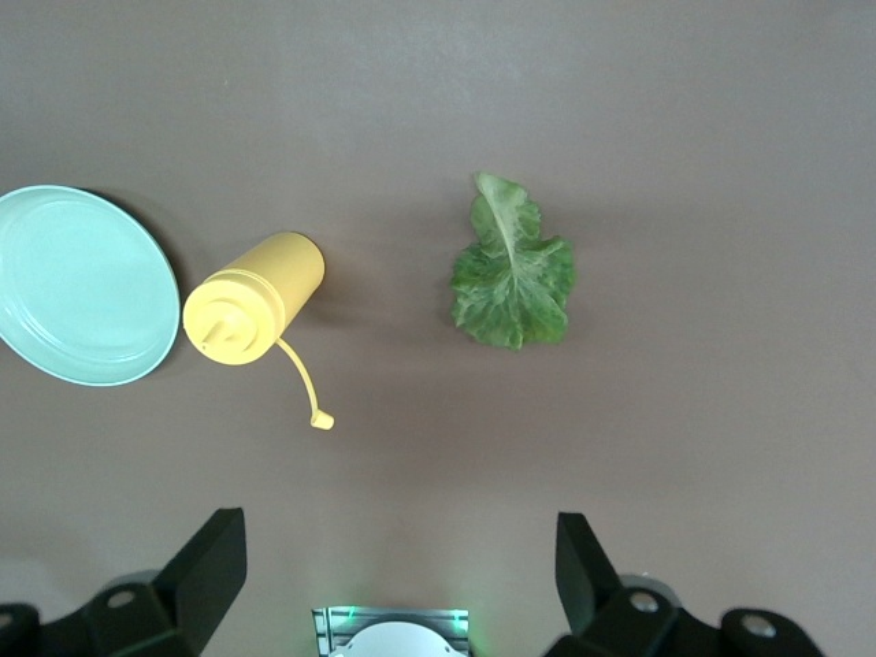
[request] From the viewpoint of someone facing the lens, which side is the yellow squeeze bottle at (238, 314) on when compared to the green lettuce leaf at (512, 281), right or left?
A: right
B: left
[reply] A
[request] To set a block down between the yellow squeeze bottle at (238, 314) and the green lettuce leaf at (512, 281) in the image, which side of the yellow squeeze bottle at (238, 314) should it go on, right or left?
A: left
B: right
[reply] B
